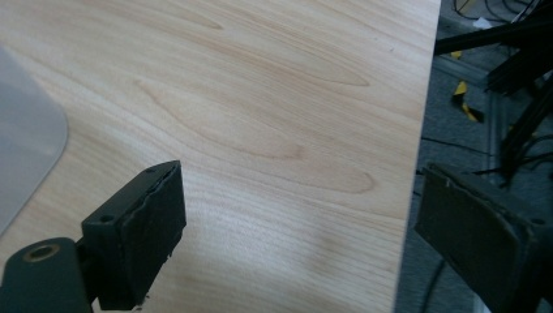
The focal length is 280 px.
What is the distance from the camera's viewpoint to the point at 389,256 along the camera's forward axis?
13.8 cm

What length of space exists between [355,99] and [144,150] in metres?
0.12

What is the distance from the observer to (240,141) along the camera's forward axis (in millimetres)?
149

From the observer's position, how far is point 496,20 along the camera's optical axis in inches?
46.72

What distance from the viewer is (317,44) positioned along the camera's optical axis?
18.4 centimetres

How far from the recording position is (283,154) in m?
0.15

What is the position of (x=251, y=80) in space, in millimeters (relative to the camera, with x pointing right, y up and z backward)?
(-14, 45, -165)

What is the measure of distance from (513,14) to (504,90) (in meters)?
0.44

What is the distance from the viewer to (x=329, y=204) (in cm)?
14.3

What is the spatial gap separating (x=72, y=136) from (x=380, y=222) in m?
0.16

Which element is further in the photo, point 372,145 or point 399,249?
point 372,145

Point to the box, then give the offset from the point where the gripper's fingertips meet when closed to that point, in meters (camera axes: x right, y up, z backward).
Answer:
[25,157], offset (-0.123, 0.008, -0.016)

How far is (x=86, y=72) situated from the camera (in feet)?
0.49

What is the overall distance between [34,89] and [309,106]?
0.14 m

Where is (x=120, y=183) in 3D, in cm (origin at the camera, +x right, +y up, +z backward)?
(-7.2, -1.2, -13.1)

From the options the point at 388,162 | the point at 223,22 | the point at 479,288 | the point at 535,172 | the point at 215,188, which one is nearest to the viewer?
the point at 479,288

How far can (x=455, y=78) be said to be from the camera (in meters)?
1.04

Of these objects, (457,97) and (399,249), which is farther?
(457,97)
